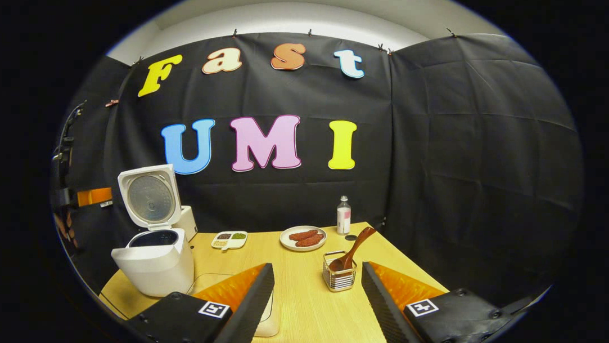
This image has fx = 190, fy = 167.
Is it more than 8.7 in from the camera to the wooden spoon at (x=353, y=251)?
yes
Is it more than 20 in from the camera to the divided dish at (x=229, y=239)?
yes
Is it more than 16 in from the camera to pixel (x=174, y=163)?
yes
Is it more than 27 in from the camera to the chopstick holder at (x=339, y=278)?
no
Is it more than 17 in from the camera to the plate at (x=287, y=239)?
yes
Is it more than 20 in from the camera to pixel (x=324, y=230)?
yes
